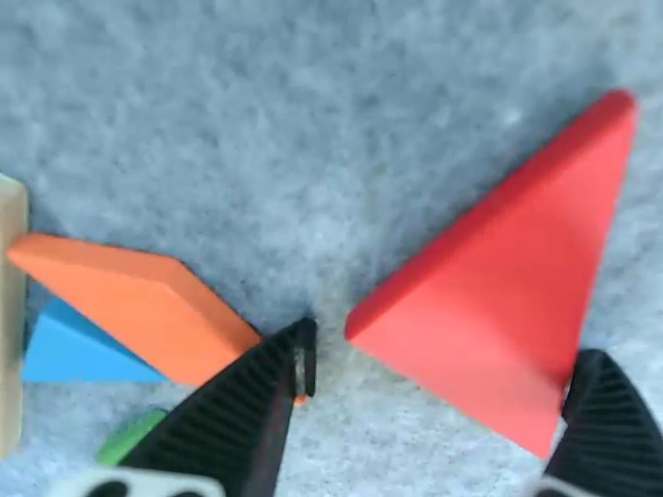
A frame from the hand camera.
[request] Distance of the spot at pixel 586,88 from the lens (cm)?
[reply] 7.3 centimeters
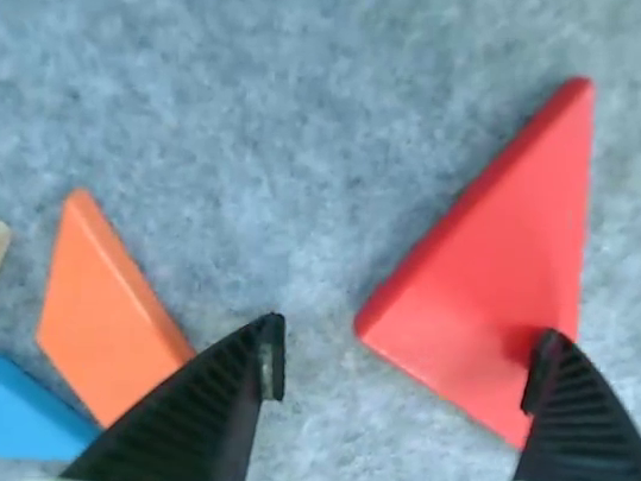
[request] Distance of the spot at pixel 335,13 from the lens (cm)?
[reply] 10.0 centimeters
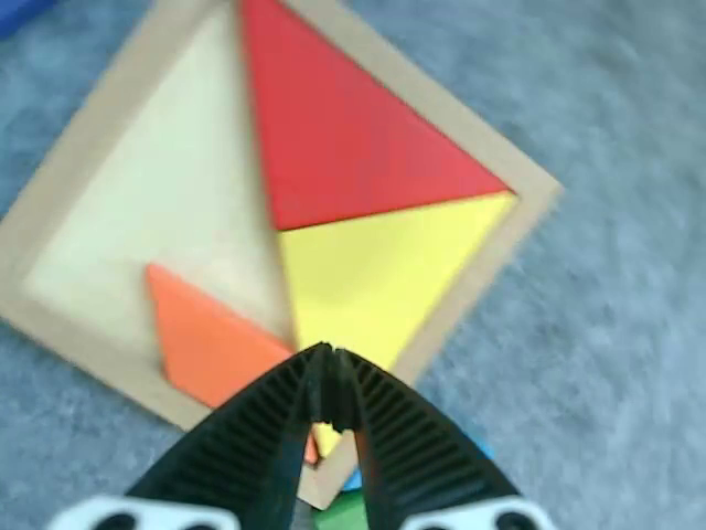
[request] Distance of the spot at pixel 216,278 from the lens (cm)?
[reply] 14.4 centimeters
